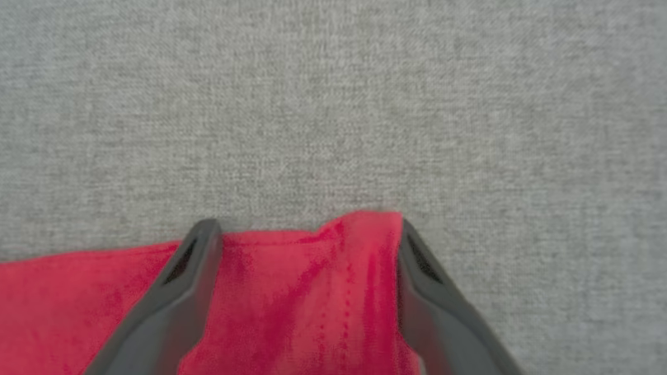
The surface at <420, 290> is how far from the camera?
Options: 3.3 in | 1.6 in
3.3 in
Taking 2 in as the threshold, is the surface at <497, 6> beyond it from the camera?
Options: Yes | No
Yes
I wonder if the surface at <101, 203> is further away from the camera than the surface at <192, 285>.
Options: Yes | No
Yes
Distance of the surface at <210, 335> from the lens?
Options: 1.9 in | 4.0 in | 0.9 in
4.0 in
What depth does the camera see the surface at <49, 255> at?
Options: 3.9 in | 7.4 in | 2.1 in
3.9 in
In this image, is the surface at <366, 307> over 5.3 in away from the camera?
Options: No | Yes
No
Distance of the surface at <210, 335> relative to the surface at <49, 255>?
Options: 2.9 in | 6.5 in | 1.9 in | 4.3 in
1.9 in
